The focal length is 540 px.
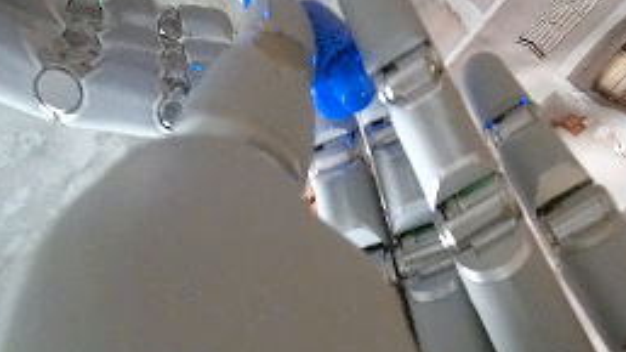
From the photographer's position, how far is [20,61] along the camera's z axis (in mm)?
181

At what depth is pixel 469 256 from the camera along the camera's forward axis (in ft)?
0.345

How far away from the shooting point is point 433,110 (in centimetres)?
10.7

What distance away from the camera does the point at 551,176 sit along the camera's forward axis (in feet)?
0.373

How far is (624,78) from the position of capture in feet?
1.908

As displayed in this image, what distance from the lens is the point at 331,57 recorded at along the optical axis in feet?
0.417

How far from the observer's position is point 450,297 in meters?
0.114

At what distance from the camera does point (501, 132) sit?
5.01 inches
